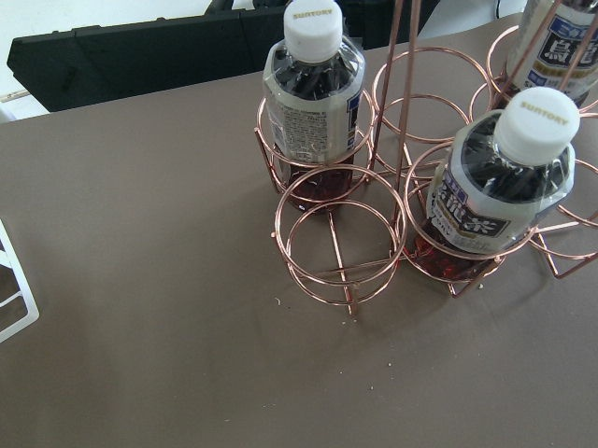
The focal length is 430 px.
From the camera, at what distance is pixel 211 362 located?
372mm

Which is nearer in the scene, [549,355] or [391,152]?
[549,355]

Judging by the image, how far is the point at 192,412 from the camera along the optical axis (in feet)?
1.176

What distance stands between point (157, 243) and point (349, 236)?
185mm

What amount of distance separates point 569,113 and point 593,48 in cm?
11.8

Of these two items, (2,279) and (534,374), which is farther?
(2,279)

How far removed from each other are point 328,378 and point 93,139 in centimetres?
35.2

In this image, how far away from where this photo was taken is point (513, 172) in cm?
20.8

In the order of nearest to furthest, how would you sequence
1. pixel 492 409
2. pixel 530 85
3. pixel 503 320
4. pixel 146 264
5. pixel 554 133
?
pixel 554 133
pixel 530 85
pixel 492 409
pixel 503 320
pixel 146 264

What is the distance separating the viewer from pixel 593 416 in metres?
0.327

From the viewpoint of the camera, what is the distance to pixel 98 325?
0.394m

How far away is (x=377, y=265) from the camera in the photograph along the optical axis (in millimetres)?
389

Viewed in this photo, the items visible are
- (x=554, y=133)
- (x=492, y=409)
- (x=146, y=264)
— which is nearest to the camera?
(x=554, y=133)

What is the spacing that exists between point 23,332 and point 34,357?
27 millimetres

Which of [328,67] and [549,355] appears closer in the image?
[328,67]

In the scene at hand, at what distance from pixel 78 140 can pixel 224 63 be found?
0.186 meters

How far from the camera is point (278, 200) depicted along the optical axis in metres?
0.424

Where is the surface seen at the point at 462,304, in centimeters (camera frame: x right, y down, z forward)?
(13.8, 6.6, 36.8)

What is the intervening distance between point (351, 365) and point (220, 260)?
151 mm

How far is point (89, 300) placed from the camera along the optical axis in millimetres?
405

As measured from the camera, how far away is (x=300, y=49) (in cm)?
23.2

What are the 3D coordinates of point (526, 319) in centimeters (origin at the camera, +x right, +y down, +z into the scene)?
(18.7, 7.7, 35.8)

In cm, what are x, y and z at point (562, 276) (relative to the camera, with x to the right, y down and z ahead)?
(22.0, 4.2, 36.1)
